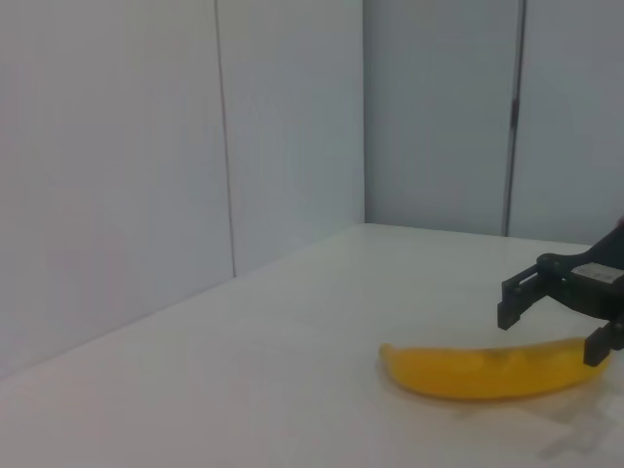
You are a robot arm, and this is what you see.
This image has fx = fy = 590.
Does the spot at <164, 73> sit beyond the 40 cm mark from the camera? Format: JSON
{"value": true}
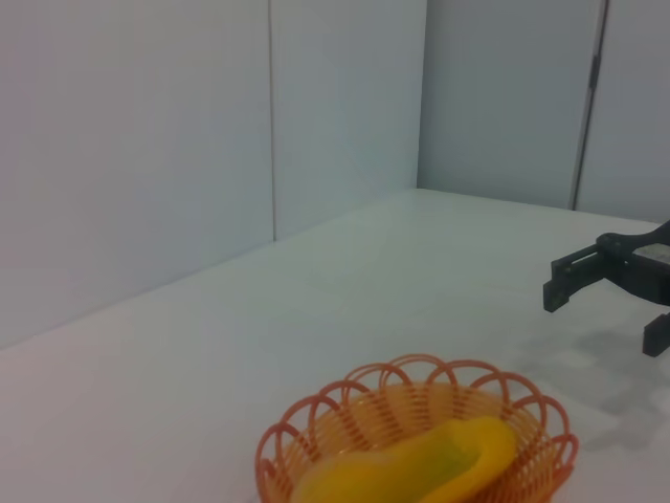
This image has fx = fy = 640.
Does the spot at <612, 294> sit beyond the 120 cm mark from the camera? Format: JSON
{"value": false}
